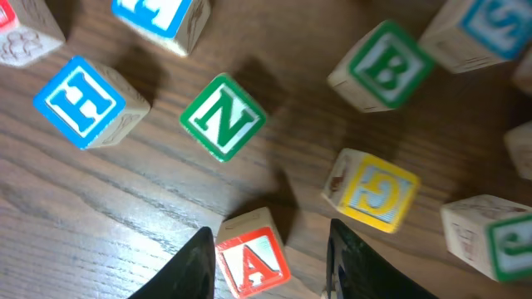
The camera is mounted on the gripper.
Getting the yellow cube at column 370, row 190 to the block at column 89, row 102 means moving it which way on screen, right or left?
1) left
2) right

1) left

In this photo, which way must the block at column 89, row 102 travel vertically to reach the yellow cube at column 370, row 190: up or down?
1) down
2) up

1) down

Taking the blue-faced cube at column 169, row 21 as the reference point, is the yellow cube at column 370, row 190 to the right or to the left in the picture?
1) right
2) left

1) right

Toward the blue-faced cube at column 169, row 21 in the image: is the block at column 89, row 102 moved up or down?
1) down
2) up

2) up

